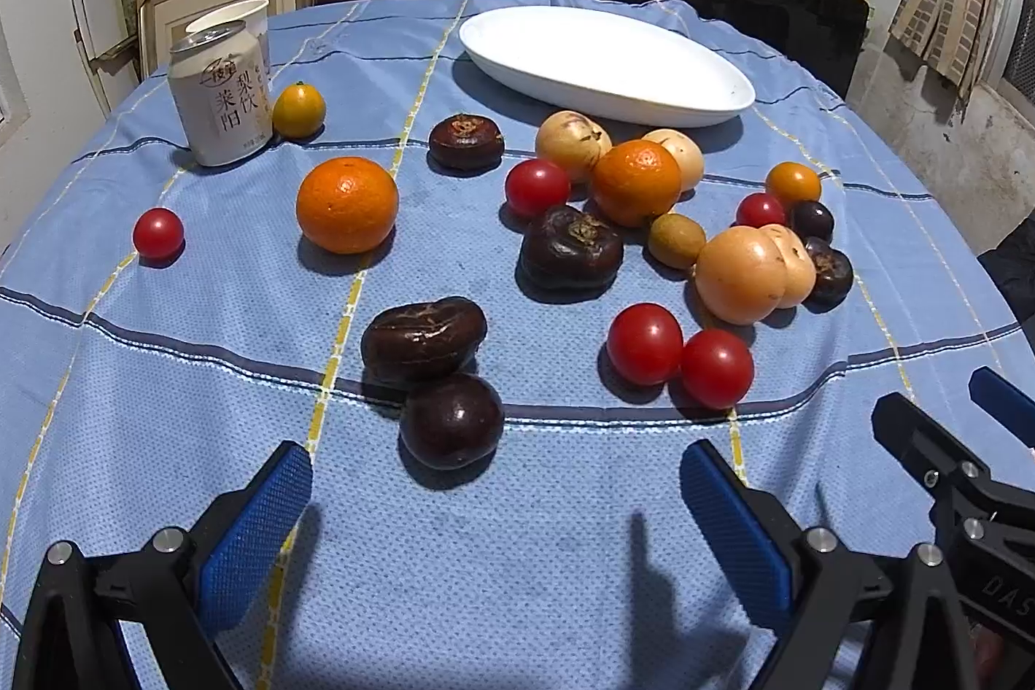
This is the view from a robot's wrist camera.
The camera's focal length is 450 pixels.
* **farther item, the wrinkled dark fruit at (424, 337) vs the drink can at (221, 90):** The drink can
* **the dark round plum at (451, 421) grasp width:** 3.3 cm
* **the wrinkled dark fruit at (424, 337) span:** 4.3 cm
